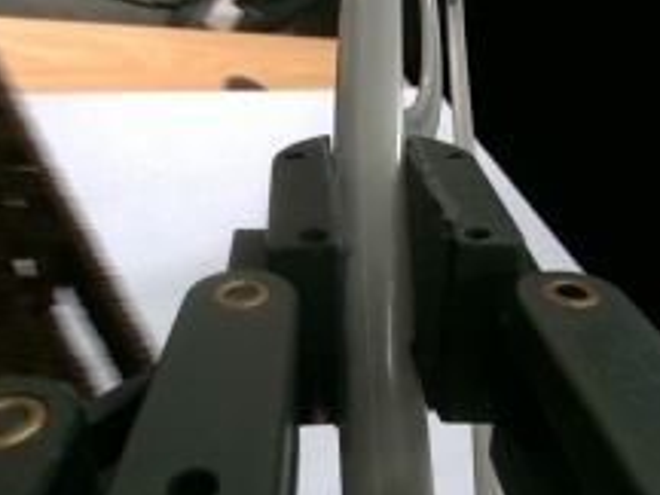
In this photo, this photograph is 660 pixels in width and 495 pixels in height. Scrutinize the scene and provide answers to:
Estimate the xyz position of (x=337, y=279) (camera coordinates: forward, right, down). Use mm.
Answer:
(86, 1, 4)

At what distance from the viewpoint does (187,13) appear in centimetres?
170.9

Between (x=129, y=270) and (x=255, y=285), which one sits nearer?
(x=255, y=285)

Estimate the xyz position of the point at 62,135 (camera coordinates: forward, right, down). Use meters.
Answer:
(0.418, -0.168, -0.070)

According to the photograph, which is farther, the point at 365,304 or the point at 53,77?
the point at 53,77

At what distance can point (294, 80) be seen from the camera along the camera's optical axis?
66.4 cm

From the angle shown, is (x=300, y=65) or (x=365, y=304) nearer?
(x=365, y=304)

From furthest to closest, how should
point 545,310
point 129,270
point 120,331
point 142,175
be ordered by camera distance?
point 142,175, point 129,270, point 120,331, point 545,310

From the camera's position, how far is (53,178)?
0.249m

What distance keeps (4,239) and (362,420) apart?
248 mm

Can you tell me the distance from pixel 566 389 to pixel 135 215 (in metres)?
0.375

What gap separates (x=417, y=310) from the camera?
0.092 m

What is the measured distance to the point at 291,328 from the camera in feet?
0.234

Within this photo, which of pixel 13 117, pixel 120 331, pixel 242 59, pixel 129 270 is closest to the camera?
pixel 120 331

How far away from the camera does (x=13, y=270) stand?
0.933ft

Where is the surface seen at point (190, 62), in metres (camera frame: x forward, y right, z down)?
(0.585, -0.122, -0.162)

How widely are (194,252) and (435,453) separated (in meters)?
0.197

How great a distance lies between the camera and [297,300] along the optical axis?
8.4 cm

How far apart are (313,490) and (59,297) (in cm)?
17.1

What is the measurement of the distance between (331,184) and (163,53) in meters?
0.521

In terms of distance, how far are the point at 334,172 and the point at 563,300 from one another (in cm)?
4.1

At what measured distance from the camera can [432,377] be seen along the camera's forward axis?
0.086m

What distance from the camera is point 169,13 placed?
5.713ft
